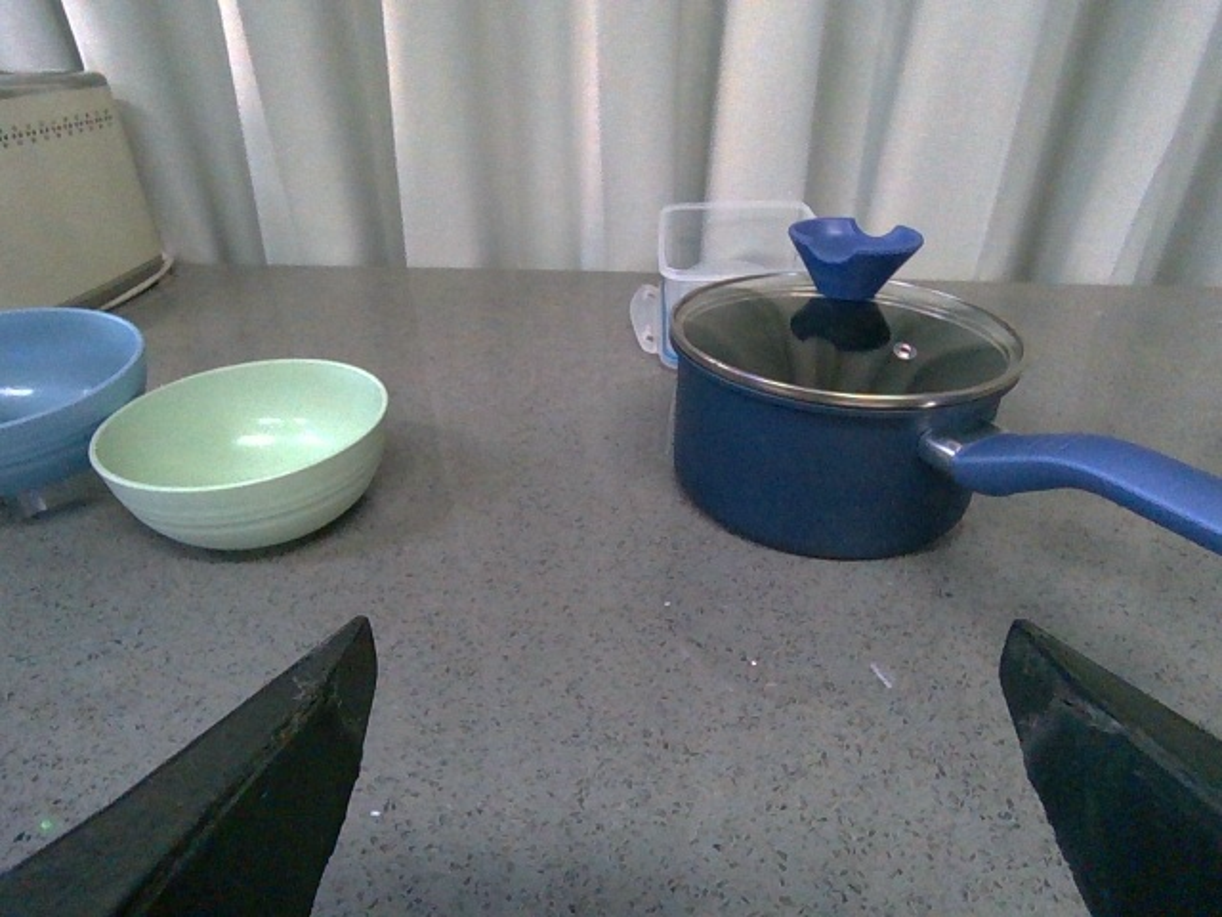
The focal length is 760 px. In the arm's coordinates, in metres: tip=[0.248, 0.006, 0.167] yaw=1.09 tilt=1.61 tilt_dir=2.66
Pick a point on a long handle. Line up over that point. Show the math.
Long handle: pixel (995, 463)
Where the gripper would land: below the image
Offset right in the image: about 0.140 m
Offset up in the image: about 0.184 m
Image right, in the arm's axes = (cos(yaw), sin(yaw)) = (cos(1.09), sin(1.09)) = (0.462, 0.887)
Image up, in the arm's axes = (-sin(yaw), cos(yaw)) = (-0.887, 0.462)
Move = offset right * image right + offset up * image up = 0.140 * (0.462, 0.887) + 0.184 * (-0.887, 0.462) = (-0.099, 0.209) m
Goal = tip + move = (0.248, 0.006) + (-0.099, 0.209) = (0.149, 0.215) m
Length of the move = sqrt((-0.099)^2 + 0.209^2) = 0.231 m
Already lined up (within 0.02 m)? 0.231 >= 0.02, so no
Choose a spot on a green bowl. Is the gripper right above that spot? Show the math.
Green bowl: pixel (239, 457)
Where the gripper would land: below the image
Offset right in the image: about -0.221 m
Offset up in the image: about 0.300 m
Image right, in the arm's axes = (cos(yaw), sin(yaw)) = (cos(1.09), sin(1.09)) = (0.462, 0.887)
Image up, in the arm's axes = (-sin(yaw), cos(yaw)) = (-0.887, 0.462)
Move = offset right * image right + offset up * image up = -0.221 * (0.462, 0.887) + 0.300 * (-0.887, 0.462) = (-0.368, -0.057) m
Goal = tip + move = (0.248, 0.006) + (-0.368, -0.057) = (-0.120, -0.051) m
Length of the move = sqrt((-0.368)^2 + (-0.057)^2) = 0.372 m
Lined up (within 0.02 m)? 0.372 >= 0.02, so no
